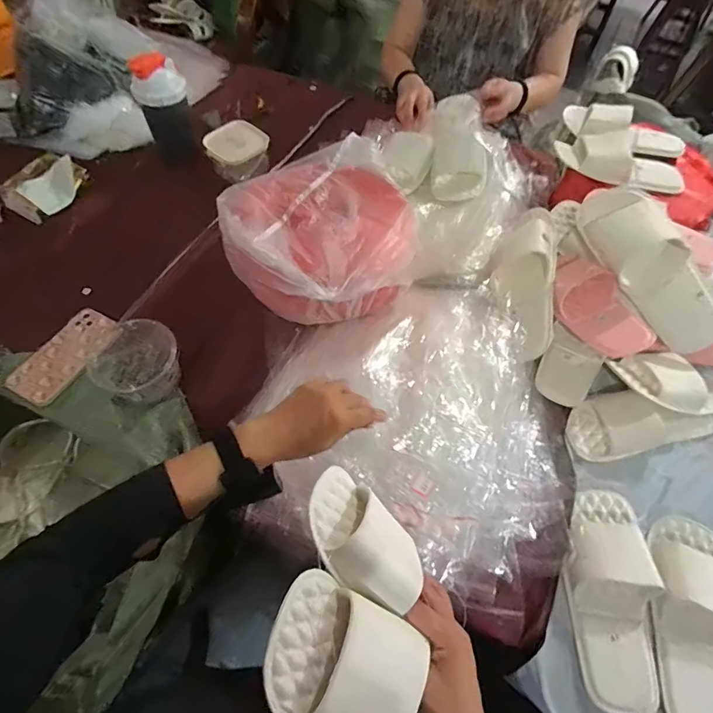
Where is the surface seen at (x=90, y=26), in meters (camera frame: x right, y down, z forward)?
(-0.540, -0.672, 0.874)

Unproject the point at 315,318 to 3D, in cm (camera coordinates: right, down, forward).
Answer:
(-6.3, -5.8, 66.5)

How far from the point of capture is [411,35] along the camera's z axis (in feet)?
3.411

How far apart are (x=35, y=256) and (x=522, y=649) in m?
1.002

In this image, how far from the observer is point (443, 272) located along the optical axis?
74.5 centimetres

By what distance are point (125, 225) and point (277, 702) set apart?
87.5cm

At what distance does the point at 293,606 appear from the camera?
0.312 m

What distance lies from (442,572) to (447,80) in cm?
105.7

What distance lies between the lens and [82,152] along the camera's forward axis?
35.59 inches

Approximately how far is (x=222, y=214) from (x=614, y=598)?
69.8 cm

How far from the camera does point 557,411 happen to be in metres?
0.641

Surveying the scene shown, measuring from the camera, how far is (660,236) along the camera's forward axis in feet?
2.042

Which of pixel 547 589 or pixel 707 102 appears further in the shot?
pixel 707 102

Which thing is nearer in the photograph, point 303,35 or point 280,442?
point 280,442

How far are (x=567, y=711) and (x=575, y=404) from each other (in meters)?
0.375

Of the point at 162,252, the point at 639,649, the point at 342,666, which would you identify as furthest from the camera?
the point at 162,252

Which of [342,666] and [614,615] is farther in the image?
[614,615]

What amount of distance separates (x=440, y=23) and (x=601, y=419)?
948 millimetres

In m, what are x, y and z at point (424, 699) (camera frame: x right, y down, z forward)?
(0.051, 0.257, 0.321)

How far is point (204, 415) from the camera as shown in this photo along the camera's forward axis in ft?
2.042

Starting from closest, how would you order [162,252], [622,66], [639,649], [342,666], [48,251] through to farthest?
[342,666]
[639,649]
[48,251]
[162,252]
[622,66]

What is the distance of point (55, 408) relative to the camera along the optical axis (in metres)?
0.604

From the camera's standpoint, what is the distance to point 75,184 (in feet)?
2.585
